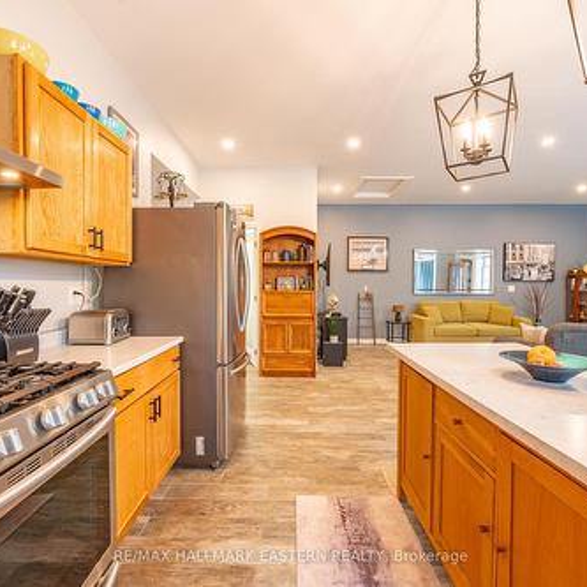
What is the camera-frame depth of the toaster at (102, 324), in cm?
218.2
